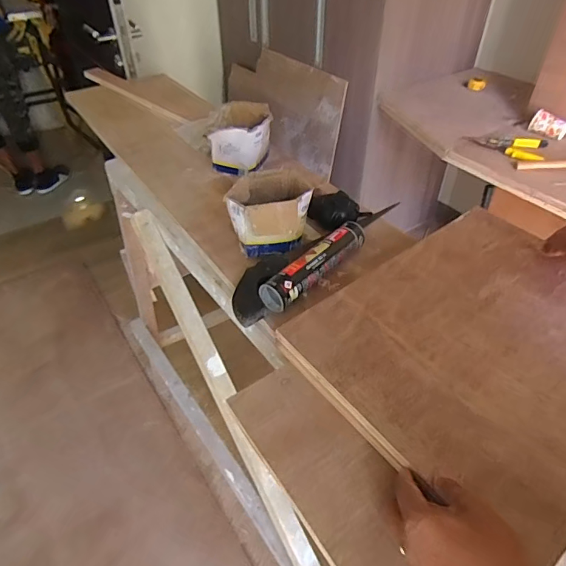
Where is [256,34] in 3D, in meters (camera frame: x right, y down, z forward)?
(-0.114, -1.072, 1.882)

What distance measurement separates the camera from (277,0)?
1.704m

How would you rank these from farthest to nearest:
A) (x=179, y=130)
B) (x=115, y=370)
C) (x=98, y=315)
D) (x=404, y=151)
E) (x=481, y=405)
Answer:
(x=404, y=151) > (x=98, y=315) > (x=115, y=370) > (x=179, y=130) > (x=481, y=405)

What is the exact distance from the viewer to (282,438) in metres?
0.499

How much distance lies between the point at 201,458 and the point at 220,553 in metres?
0.270

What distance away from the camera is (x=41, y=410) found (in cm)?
138.6

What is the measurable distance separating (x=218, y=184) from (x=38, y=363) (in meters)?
1.077

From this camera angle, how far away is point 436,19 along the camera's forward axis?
156.9 cm

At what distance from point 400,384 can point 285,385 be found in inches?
5.59

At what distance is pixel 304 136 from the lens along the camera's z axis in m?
1.836

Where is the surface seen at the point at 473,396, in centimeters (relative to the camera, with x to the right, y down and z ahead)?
(21.9, 13.0, 49.8)

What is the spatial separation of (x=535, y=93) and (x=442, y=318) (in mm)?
1069

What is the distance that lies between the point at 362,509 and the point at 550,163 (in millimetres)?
1079

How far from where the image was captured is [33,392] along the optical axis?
4.745ft

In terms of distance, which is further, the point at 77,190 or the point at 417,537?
the point at 77,190

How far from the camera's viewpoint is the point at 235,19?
6.304ft

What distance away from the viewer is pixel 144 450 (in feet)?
4.337

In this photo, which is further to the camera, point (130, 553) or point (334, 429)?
point (130, 553)

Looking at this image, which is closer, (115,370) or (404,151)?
(115,370)

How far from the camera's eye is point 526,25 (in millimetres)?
1447

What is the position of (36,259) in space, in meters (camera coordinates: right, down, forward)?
(-1.033, -0.098, 1.826)

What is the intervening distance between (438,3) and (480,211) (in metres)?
1.145

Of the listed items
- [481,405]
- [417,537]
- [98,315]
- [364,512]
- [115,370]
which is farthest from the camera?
[98,315]
